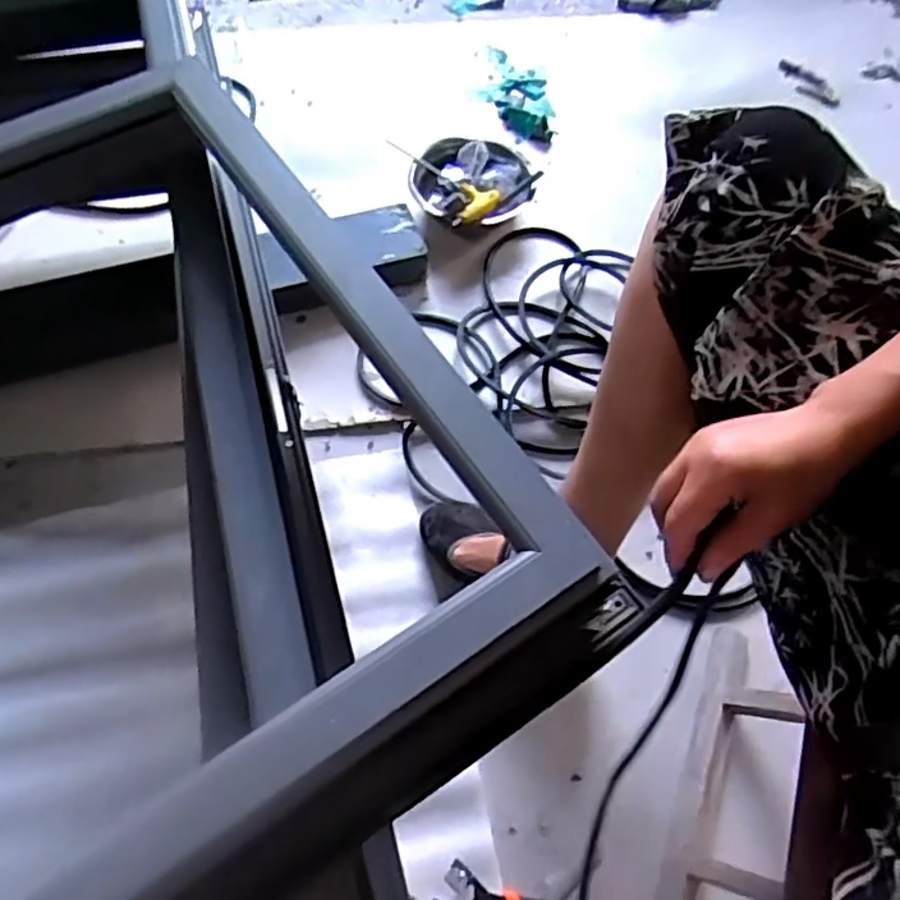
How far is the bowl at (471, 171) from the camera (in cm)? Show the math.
Endpoints: (408, 186), (533, 186)
Actual span ≈ 18.7 cm
Apparent span = 533 − 408 = 125 px
Focal length ≈ 720 px
Depth = focal length × actual span / apparent span = 720 × 18.7 / 125 = 107.7 cm
